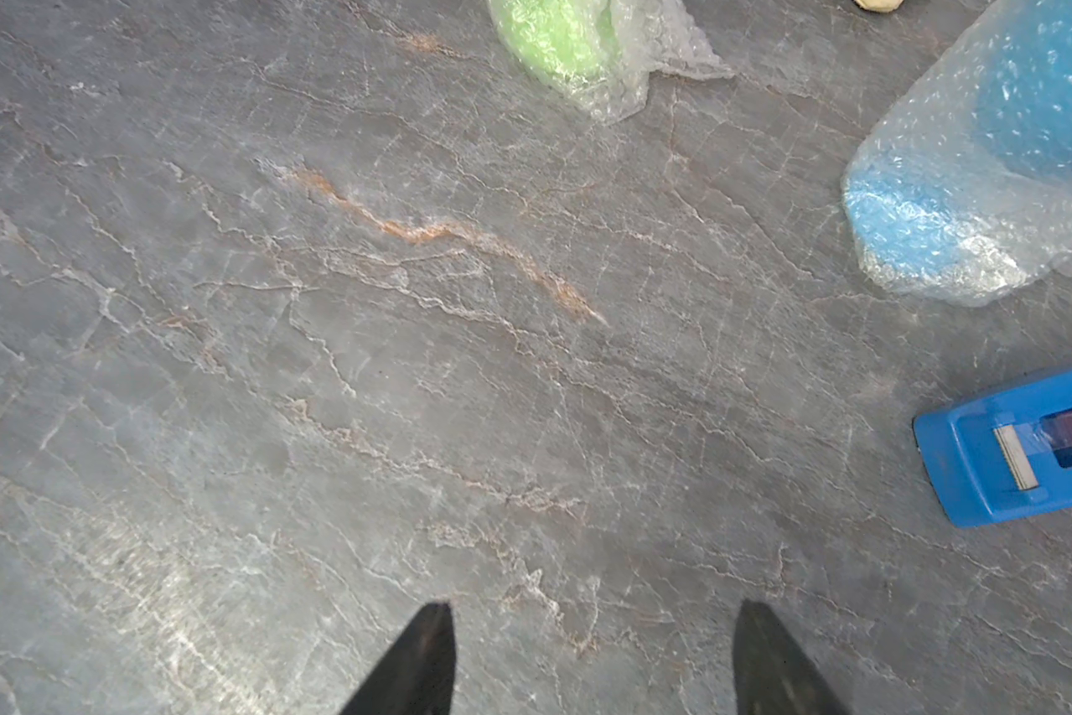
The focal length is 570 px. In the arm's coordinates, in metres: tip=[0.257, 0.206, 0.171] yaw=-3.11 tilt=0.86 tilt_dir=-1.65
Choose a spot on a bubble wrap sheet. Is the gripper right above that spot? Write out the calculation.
Bubble wrap sheet: pixel (587, 13)
Spot straight below the gripper: (544, 595)
Gap right in the image: about 0.009 m
Gap up in the image: about 0.245 m
Image right, in the arm's axes = (cos(yaw), sin(yaw)) = (cos(-3.11), sin(-3.11)) = (-1.000, -0.032)
Image up, in the arm's axes = (-sin(yaw), cos(yaw)) = (0.032, -1.000)
Move = gap right * image right + gap up * image up = 0.009 * (-1.000, -0.032) + 0.245 * (0.032, -1.000) = (-0.001, -0.245) m
Goal = tip + move = (0.257, 0.206) + (-0.001, -0.245) = (0.256, -0.039) m
Length of the move = sqrt((-0.001)^2 + (-0.245)^2) = 0.245 m
Lined up (within 0.02 m)? 0.245 >= 0.02, so no
